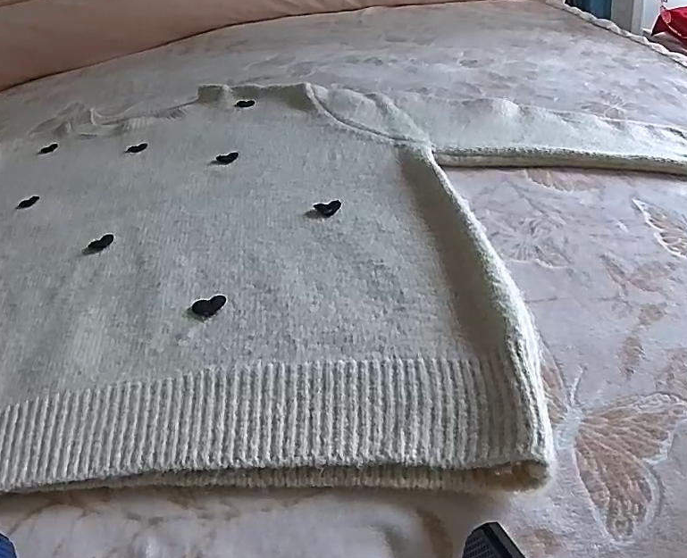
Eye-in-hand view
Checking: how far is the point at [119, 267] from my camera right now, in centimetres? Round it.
Approximately 34 centimetres.
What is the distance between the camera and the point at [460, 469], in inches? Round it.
The depth is 9 inches.
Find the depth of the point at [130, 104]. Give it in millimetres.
650 millimetres from the camera.
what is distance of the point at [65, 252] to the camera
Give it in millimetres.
That's 362 millimetres.
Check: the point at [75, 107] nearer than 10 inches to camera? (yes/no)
No
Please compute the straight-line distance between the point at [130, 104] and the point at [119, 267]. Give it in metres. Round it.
About 0.40 metres.
